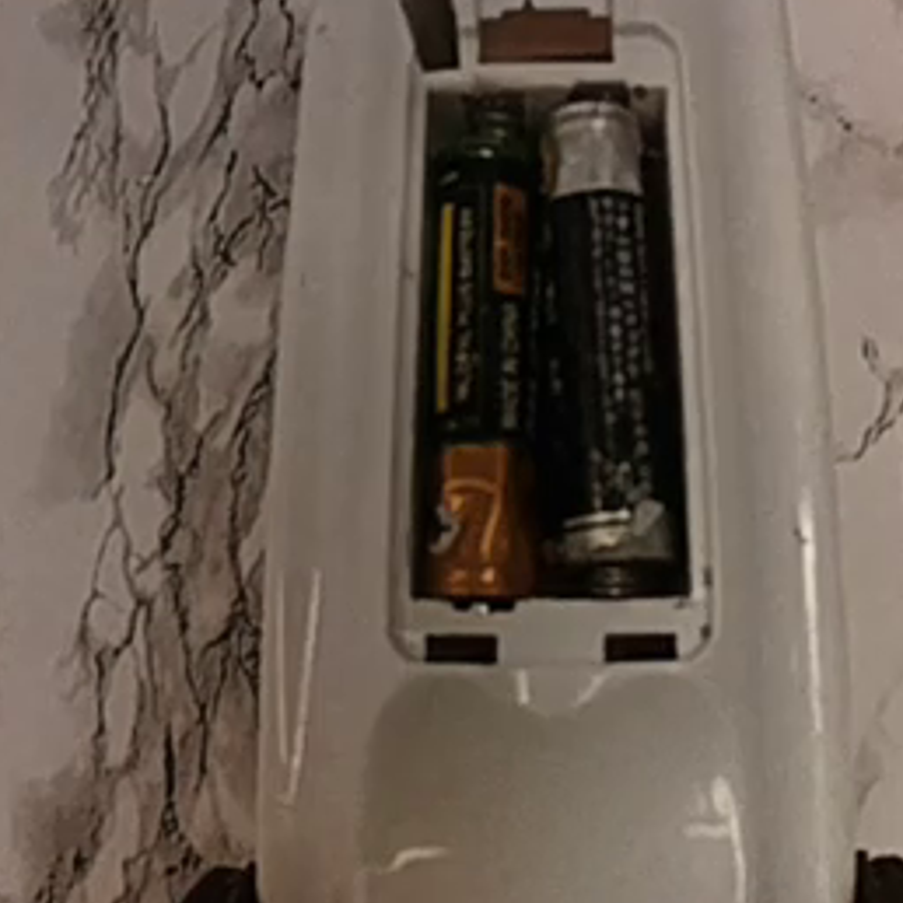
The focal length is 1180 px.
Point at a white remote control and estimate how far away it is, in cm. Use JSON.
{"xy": [558, 848], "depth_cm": 8.0}
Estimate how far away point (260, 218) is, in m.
0.24
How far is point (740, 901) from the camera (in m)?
0.08
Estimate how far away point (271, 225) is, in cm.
23.6
